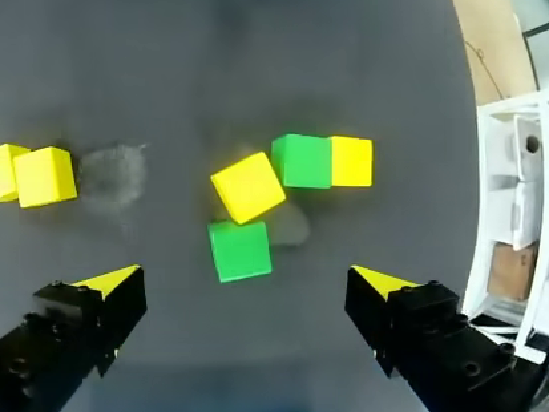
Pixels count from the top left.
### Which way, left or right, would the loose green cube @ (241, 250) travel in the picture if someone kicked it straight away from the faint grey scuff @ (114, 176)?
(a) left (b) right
b

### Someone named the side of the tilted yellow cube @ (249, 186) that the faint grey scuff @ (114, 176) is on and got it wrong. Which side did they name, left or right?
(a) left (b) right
b

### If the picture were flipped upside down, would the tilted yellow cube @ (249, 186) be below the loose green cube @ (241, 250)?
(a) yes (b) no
a

